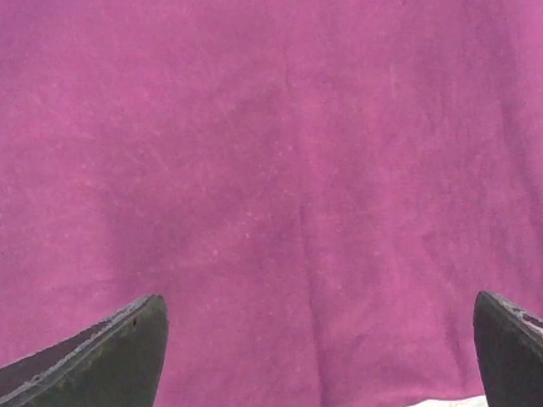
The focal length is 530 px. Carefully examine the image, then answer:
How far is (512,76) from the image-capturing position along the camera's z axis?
291mm

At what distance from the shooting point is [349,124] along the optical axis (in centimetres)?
32.1

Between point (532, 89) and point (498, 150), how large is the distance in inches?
1.51

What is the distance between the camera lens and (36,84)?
0.30m

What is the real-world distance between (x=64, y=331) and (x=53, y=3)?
0.18 m

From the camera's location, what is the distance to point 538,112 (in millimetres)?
286

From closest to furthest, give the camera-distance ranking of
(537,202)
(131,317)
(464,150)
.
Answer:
(131,317) < (537,202) < (464,150)

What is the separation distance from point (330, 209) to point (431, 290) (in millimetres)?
78

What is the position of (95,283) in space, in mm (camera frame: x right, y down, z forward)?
(-93, 43, 293)

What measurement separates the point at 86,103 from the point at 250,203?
0.343ft

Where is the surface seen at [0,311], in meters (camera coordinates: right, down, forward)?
(-0.137, 0.056, 0.282)

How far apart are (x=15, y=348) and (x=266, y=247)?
0.14m

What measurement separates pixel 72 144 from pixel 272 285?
0.441 ft

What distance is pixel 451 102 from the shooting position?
0.31 m

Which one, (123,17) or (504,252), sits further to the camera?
(123,17)

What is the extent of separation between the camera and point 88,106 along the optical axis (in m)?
0.31

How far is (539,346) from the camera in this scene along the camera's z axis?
0.318 feet

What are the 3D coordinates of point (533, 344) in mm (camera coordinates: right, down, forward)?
(52, 28, 99)

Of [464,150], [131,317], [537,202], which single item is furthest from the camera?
[464,150]

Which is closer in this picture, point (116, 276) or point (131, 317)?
point (131, 317)

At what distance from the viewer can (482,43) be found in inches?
11.80

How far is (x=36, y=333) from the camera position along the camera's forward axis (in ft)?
0.93
